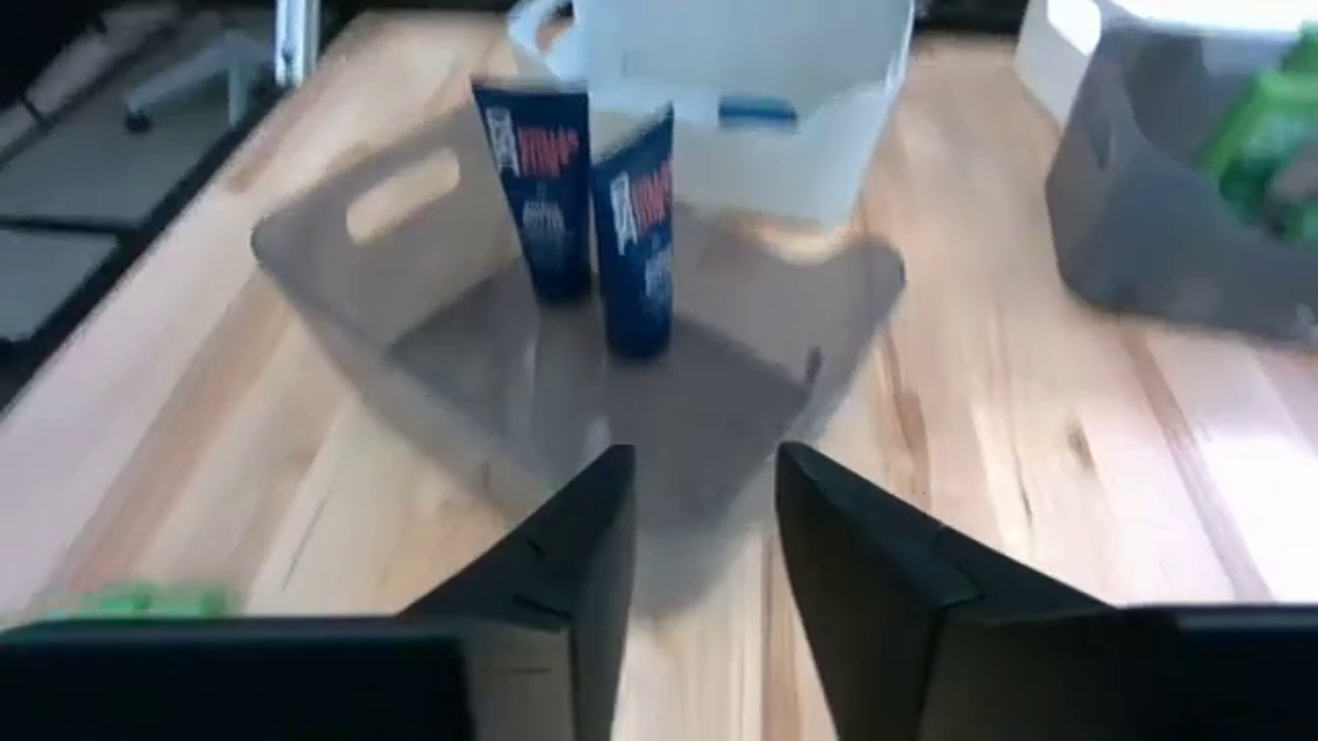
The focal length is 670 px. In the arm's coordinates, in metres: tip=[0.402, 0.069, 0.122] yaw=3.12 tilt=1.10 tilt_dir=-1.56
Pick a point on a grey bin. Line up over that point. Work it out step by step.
Grey bin: pixel (1160, 256)
Spot straight below the gripper: (711, 712)
Error right in the picture ≈ 0.198 m
Error up in the picture ≈ 0.166 m
Picture right, in the arm's axes = (cos(yaw), sin(yaw)) = (cos(3.12), sin(3.12)) = (-1.000, 0.022)
Picture up, in the arm's axes = (-sin(yaw), cos(yaw)) = (-0.022, -1.000)
Move = error right × picture right + error up × picture up = 0.198 × (-1.000, 0.022) + 0.166 × (-0.022, -1.000) = (-0.202, -0.162) m
Goal = tip + move = (0.402, 0.069) + (-0.202, -0.162) = (0.200, -0.093) m
Distance to move = √((-0.202)² + (-0.162)²) = 0.259 m
Already lined up (within 0.02 m)? 0.259 ≥ 0.02, so no
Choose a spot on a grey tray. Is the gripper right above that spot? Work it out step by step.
Grey tray: pixel (478, 367)
Spot straight below the gripper: (711, 712)
Error right in the picture ≈ -0.095 m
Error up in the picture ≈ 0.137 m
Picture right, in the arm's axes = (cos(yaw), sin(yaw)) = (cos(3.12), sin(3.12)) = (-1.000, 0.022)
Picture up, in the arm's axes = (-sin(yaw), cos(yaw)) = (-0.022, -1.000)
Move = error right × picture right + error up × picture up = -0.095 × (-1.000, 0.022) + 0.137 × (-0.022, -1.000) = (0.092, -0.139) m
Goal = tip + move = (0.402, 0.069) + (0.092, -0.139) = (0.494, -0.070) m
Distance to move = √(0.092² + (-0.139)²) = 0.167 m
Lined up (within 0.02 m)? 0.167 ≥ 0.02, so no
